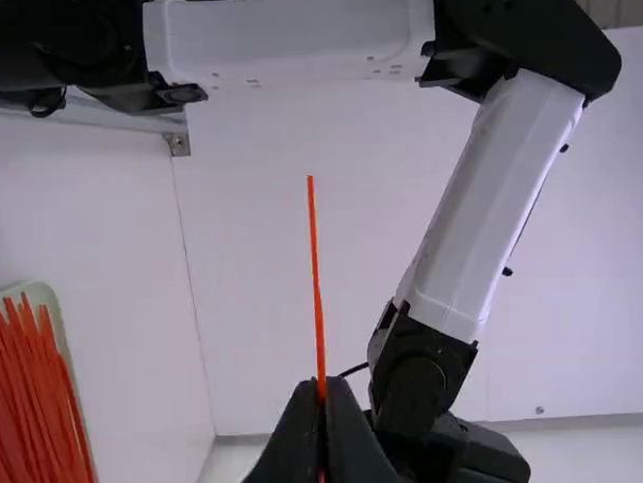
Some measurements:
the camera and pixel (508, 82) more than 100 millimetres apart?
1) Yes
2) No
1
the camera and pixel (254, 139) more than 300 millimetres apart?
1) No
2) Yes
2
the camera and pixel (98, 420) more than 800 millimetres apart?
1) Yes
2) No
2
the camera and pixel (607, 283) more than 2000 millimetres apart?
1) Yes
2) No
2
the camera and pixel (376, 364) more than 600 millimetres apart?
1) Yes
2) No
2
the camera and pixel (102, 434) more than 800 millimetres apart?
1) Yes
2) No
2
